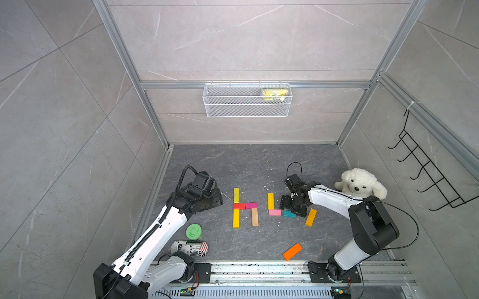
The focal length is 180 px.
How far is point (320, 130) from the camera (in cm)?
118.7
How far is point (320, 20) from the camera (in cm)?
74.1
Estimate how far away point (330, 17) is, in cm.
73.7
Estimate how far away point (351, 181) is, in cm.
84.7
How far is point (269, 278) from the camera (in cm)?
74.2
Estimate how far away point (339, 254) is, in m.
0.627
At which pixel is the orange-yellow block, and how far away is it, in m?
(310, 220), 0.891 m
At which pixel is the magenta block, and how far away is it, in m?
(248, 206), 0.946 m
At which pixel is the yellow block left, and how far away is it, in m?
(236, 190), 0.993 m
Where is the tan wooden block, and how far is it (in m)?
(254, 218), 0.888 m
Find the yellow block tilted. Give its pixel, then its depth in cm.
(270, 195), 97.4 cm
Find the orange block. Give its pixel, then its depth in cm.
(297, 248), 81.0 cm
